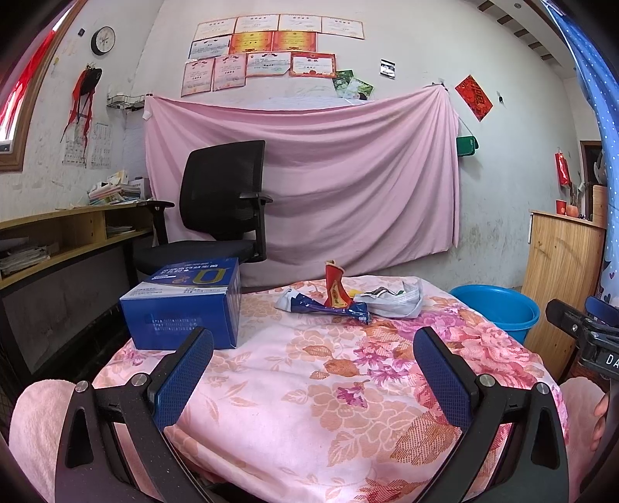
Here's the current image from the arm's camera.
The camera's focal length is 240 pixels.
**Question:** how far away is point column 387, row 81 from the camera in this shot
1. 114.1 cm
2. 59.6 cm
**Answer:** 1. 114.1 cm

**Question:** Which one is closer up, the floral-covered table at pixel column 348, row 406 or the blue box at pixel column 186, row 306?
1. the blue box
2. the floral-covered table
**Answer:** 2. the floral-covered table

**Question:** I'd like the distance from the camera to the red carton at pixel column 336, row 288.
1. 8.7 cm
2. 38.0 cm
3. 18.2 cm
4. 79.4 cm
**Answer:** 2. 38.0 cm

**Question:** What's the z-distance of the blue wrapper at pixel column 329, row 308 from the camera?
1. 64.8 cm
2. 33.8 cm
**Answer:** 2. 33.8 cm

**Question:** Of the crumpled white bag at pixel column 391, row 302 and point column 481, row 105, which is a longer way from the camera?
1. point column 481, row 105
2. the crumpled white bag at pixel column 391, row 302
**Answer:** 1. point column 481, row 105

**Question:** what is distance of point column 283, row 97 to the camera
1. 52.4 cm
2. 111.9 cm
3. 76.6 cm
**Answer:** 2. 111.9 cm

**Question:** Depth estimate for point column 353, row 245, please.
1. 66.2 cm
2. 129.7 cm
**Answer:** 2. 129.7 cm

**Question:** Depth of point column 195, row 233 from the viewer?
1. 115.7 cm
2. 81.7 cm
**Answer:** 1. 115.7 cm

